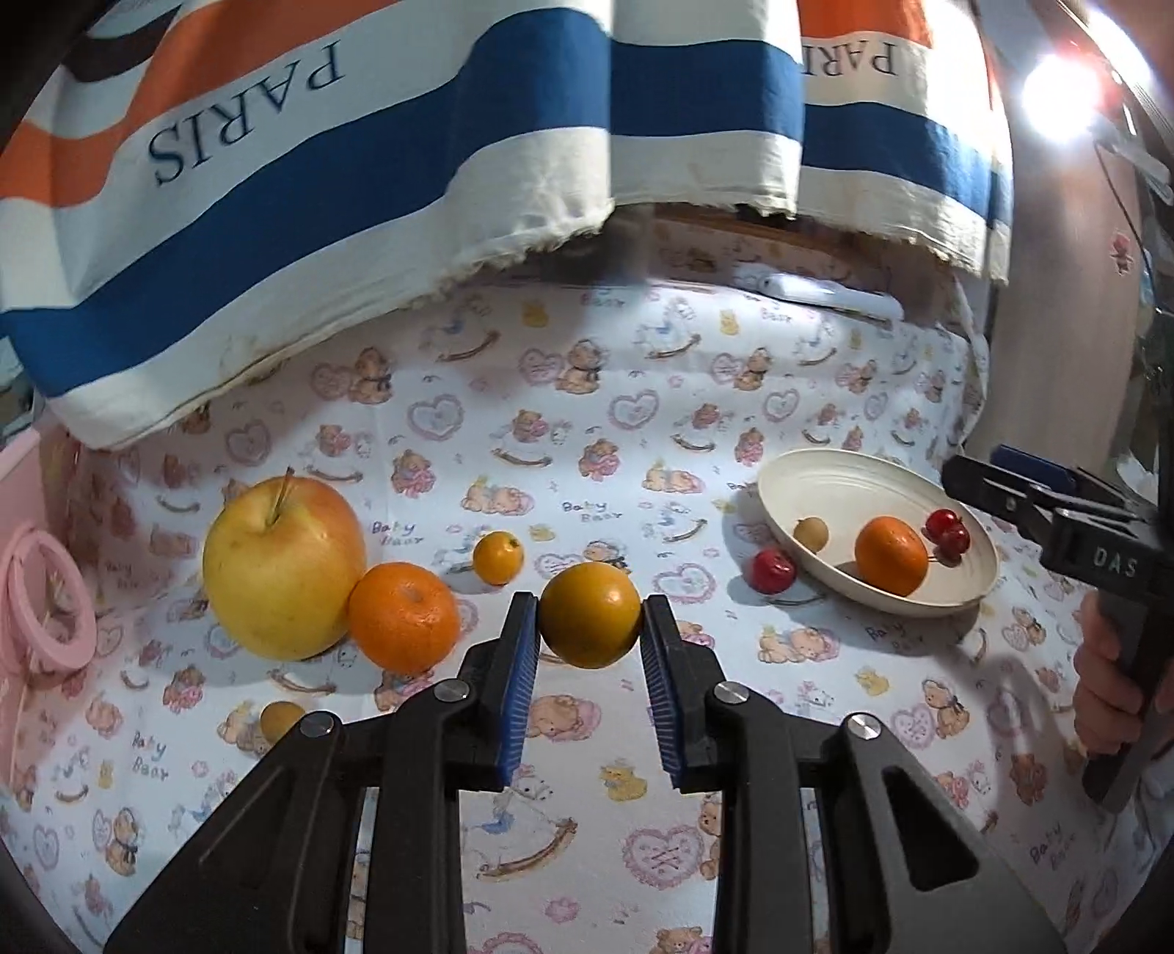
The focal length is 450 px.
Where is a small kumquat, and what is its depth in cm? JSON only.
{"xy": [497, 558], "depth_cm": 23.0}
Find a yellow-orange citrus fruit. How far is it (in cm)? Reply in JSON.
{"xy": [591, 615], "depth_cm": 10.6}
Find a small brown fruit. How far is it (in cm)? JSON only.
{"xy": [281, 720], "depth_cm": 13.3}
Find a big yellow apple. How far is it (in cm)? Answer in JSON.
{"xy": [283, 567], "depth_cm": 15.0}
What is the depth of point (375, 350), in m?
0.238
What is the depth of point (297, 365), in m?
0.225
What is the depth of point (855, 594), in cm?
20.7
